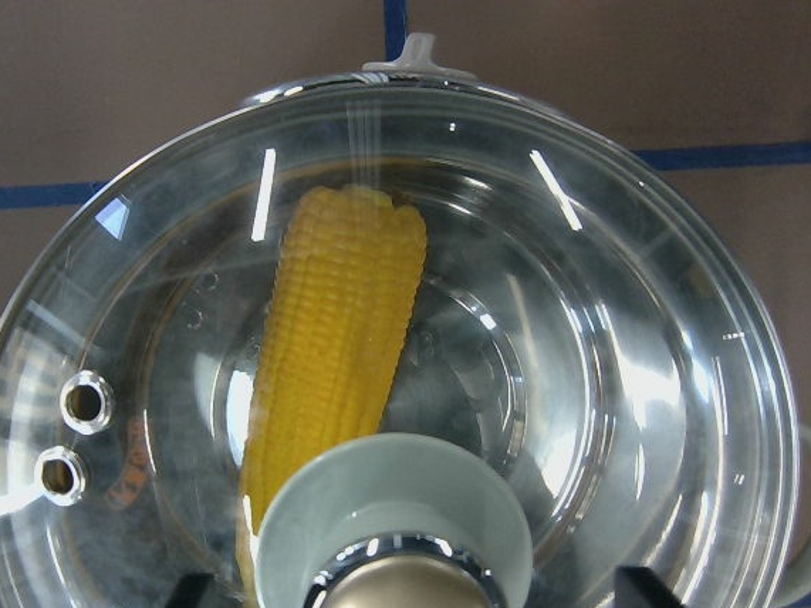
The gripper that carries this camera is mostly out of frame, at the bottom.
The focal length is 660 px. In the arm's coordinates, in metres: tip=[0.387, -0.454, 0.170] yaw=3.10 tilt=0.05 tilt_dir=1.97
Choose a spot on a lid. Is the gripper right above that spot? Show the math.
Lid: pixel (590, 347)
Going straight down, the gripper lands at: (411, 583)
Offset right in the picture ≈ 0.077 m
Offset up in the picture ≈ 0.043 m
Picture right, in the arm's axes = (cos(yaw), sin(yaw)) = (cos(3.10), sin(3.10)) = (-0.999, 0.042)
Picture up, in the arm's axes = (-sin(yaw), cos(yaw)) = (-0.042, -0.999)
Move = offset right × picture right + offset up × picture up = 0.077 × (-0.999, 0.042) + 0.043 × (-0.042, -0.999) = (-0.079, -0.040) m
New position = tip + move = (0.387, -0.454) + (-0.079, -0.040) = (0.308, -0.494) m
Length of the move = √((-0.079)² + (-0.040)²) = 0.089 m
Lined up (within 0.02 m)? 0.089 ≥ 0.02, so no
